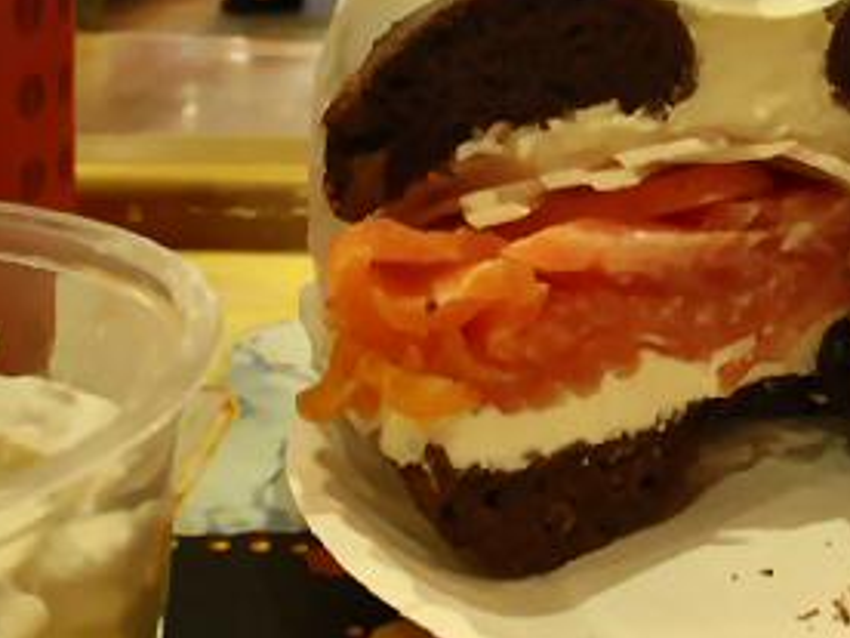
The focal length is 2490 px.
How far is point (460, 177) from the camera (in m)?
0.460
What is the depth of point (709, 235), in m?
0.482
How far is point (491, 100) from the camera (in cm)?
45.3
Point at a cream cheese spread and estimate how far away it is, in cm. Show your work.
Position in the image: (700, 127)
Edges: (457, 177), (829, 90)
Apparent size = sqrt((829 - 457)**2 + (177 - 90)**2) = 382 px
Actual size ~ 7.3 cm
Depth = focal length * actual size / apparent size = 2490 * 7.3 / 382 = 47.6 cm
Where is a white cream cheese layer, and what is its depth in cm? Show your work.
Position in the image: (580, 414)
Edges: (383, 451), (820, 346)
Apparent size = sqrt((820 - 383)**2 + (451 - 346)**2) = 449 px
Actual size ~ 8.5 cm
Depth = focal length * actual size / apparent size = 2490 * 8.5 / 449 = 47.1 cm
